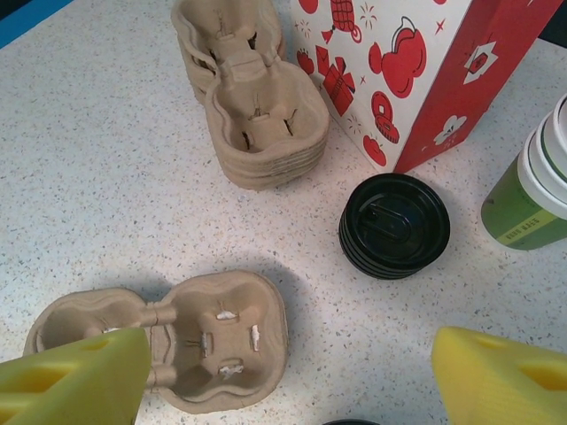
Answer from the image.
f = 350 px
**Question:** If the camera image is displayed rotated a half-turn, which side, right or left, would the cup be on relative to the black lid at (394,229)? Answer in JSON.
**Answer:** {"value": "left"}

**Question:** If I tell a helper to swap the black lid with the cup, in which direction would they carry the cup across the image, right or left? Answer in JSON.
**Answer:** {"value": "left"}

